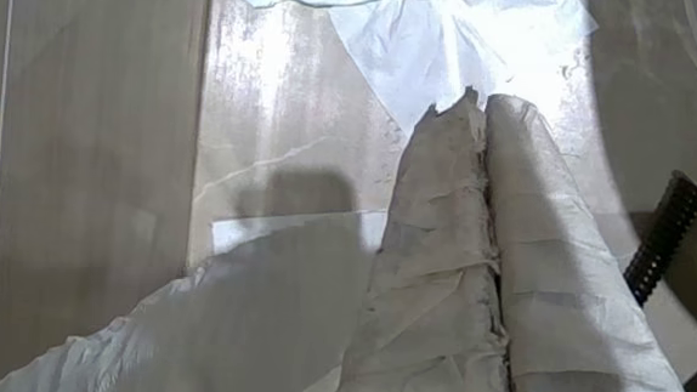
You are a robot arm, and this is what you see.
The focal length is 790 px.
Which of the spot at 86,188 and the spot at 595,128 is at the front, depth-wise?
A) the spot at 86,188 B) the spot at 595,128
A
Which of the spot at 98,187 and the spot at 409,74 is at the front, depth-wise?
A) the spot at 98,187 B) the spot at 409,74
A
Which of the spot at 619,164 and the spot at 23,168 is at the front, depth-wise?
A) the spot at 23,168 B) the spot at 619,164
A
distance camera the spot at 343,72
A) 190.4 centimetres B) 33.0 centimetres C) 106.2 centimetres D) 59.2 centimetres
D
